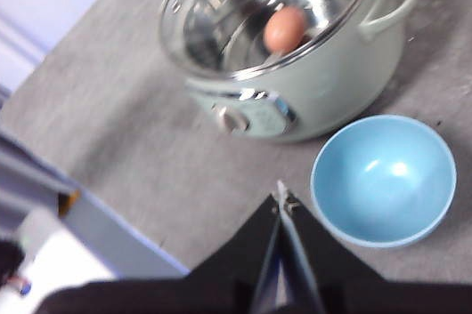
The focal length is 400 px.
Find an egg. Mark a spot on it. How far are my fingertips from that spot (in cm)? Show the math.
Where the fingertips would meet: pixel (281, 202), depth ≈ 13.4 cm
Egg: pixel (286, 30), depth ≈ 43.9 cm
Forward = object depth − fingertip depth = 43.9 − 13.4 = 30.5 cm
Right of the fingertips ≈ 0.5 cm
Down from the fingertips ≈ -12.9 cm
Straight-line distance = √(forward² + right² + down²) = √(30.5² + 0.5² + (-12.9)²) = 33.1 cm
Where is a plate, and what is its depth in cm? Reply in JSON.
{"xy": [382, 178], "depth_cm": 38.0}
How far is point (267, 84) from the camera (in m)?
0.349
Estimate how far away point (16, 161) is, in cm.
143.0
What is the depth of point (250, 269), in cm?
8.3
